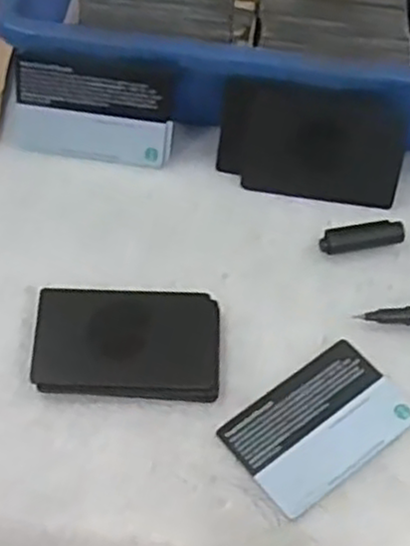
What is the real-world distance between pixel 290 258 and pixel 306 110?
7.8cm

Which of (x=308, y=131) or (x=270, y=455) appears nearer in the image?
(x=270, y=455)

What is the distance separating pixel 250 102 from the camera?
406 millimetres

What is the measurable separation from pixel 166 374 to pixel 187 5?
210 millimetres

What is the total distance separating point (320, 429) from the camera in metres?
0.34

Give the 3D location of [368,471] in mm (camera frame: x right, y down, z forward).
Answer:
(74, 90, 333)

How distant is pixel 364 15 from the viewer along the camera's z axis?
0.44m

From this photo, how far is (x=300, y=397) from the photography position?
1.155ft

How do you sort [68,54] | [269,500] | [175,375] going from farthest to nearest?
[68,54] > [175,375] > [269,500]

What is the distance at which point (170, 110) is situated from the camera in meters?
0.41

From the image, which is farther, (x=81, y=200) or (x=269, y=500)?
(x=81, y=200)

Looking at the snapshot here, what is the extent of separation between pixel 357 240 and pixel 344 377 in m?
0.08

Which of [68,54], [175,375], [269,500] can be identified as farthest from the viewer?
[68,54]

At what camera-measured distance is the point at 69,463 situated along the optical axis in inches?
12.85

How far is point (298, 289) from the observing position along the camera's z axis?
0.39 metres

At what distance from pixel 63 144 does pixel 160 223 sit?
7.8cm

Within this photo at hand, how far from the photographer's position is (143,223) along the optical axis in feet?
1.34

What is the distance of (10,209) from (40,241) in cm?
2.7

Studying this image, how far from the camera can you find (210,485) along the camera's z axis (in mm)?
325

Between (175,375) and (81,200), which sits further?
(81,200)

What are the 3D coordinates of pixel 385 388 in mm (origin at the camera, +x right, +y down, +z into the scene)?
(87, 56, 358)

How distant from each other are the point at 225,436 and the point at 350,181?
16.6cm

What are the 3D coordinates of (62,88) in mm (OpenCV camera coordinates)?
(-78, -100, 411)
